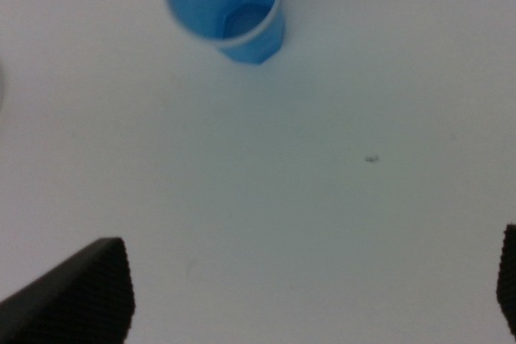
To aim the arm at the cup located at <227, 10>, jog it 57 mm to the left and 54 mm up.
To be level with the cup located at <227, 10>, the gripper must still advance 248 mm.
